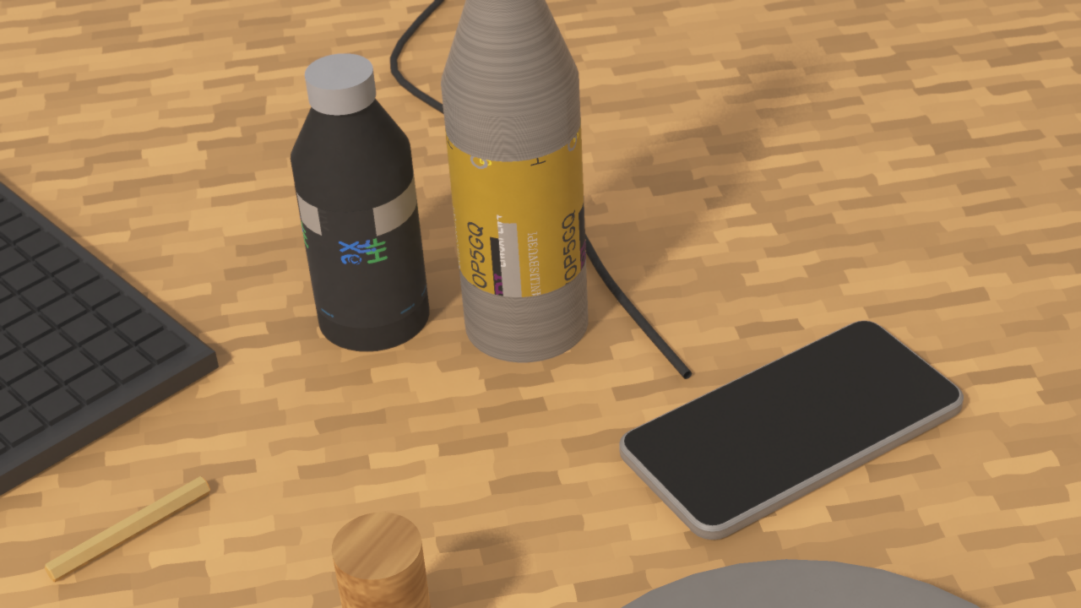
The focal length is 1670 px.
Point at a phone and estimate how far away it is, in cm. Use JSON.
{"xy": [788, 428], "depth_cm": 73.4}
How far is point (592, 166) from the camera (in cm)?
91.0
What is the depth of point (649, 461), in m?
0.723
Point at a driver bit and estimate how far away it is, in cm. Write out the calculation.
Position in the image: (127, 529)
Edge pixels: (48, 574), (207, 483)
Span in pixels = √((207 − 48)² + (574 − 483)²) = 183 px
Actual span ≈ 7.6 cm
Distance from the camera = focal length × actual span ÷ span in pixels = 1670 × 7.6 ÷ 183 = 69.4 cm
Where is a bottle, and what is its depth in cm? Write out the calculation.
Position in the image: (358, 210)
Edge pixels: (334, 54), (382, 350)
Span in pixels = √((382 − 334)² + (350 − 54)²) = 300 px
Actual span ≈ 14.6 cm
Distance from the camera = focal length × actual span ÷ span in pixels = 1670 × 14.6 ÷ 300 = 81.3 cm
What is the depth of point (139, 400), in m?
0.767
